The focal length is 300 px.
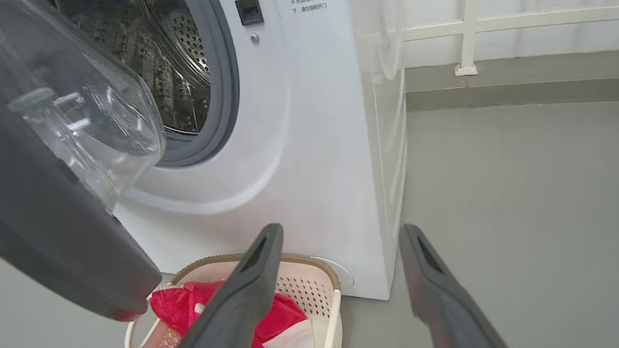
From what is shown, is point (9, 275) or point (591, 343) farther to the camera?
point (9, 275)

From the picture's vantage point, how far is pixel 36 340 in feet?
2.192

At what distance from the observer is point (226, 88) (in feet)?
1.124

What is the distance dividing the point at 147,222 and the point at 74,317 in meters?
0.378

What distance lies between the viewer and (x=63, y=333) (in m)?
0.664

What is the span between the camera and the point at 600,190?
0.576m

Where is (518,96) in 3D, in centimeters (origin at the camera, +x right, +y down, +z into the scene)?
(69.5, -26.1, 91.6)

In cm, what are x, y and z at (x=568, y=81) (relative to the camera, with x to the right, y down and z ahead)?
(82.5, -29.8, 85.4)

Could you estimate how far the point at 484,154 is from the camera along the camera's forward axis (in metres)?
0.772

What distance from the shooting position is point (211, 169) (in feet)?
1.463

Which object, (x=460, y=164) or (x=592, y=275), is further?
(x=460, y=164)

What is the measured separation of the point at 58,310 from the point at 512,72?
5.040 ft

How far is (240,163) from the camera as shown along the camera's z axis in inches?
16.42

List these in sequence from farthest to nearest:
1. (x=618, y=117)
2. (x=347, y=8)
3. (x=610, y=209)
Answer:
(x=618, y=117), (x=610, y=209), (x=347, y=8)

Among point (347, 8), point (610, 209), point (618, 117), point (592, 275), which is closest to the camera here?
point (347, 8)

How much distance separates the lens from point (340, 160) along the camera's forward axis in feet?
1.104

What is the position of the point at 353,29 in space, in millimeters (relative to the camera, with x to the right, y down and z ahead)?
(38, -125, 251)

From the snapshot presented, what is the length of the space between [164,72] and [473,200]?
0.756 metres

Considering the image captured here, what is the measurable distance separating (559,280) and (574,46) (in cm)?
100.4

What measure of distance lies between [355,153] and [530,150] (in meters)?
0.690

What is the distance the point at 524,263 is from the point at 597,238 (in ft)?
0.511

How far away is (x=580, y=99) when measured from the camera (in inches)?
33.58
